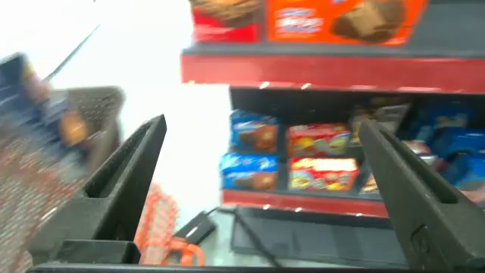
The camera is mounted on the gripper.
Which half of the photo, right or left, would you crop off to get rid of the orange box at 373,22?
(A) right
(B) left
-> A
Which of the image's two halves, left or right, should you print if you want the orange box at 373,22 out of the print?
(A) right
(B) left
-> B
